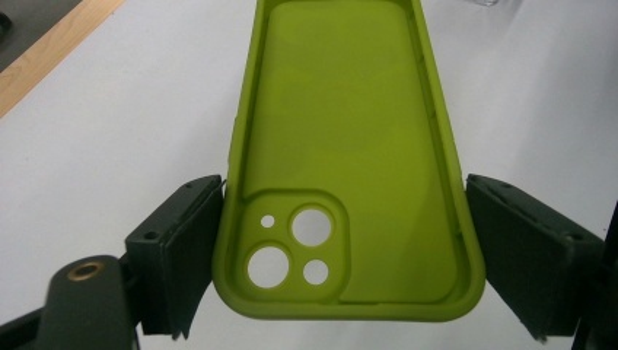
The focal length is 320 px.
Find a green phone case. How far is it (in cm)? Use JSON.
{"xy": [350, 146], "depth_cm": 10.3}
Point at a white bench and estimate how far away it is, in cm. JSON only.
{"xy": [131, 110], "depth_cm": 30.3}
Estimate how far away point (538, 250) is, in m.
0.06
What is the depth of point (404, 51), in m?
0.13
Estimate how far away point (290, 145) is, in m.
0.10
